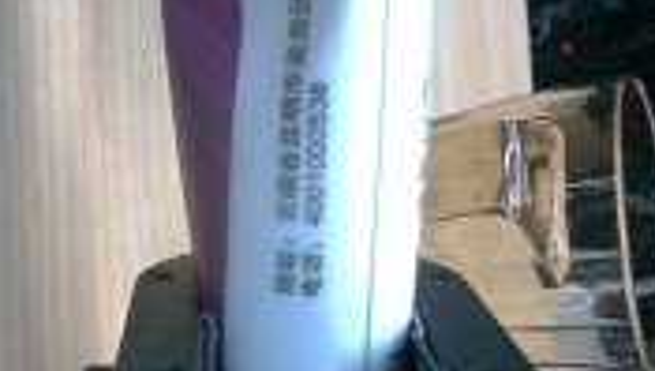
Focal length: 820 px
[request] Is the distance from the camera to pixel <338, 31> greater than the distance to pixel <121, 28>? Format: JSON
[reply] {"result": false}
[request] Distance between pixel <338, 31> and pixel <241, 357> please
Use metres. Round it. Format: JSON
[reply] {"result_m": 0.03}
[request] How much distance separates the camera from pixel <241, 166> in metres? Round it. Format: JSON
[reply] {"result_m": 0.08}
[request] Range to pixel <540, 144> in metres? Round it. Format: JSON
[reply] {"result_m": 0.19}
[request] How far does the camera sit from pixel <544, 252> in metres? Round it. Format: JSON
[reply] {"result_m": 0.19}
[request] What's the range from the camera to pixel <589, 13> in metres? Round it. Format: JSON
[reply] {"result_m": 1.89}
